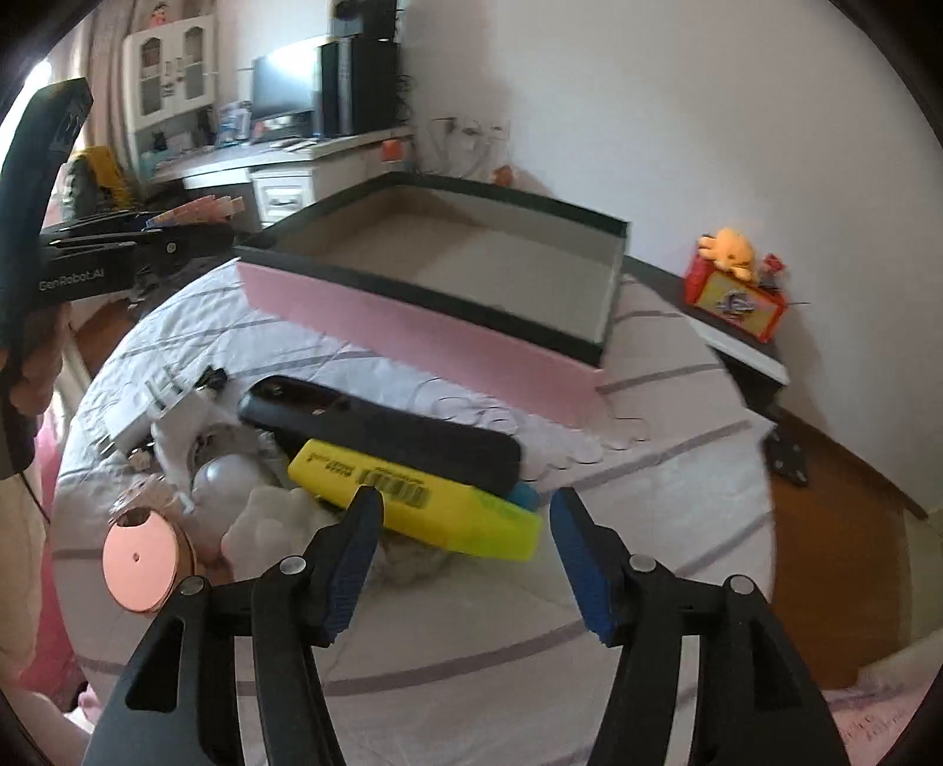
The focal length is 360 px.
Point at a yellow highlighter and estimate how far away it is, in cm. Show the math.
Position in the image: (447, 514)
Edge pixels: (404, 534), (423, 472)
Apparent span = √((423 - 404)² + (534 - 472)²) = 65 px
Real span ≈ 2.4 cm
Depth = focal length · real span / apparent span = 360 · 2.4 / 65 = 13.3 cm
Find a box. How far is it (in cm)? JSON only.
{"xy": [489, 288], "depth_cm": 28.9}
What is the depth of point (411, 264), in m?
0.307
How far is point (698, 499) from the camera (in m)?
0.169
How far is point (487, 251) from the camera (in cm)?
33.4
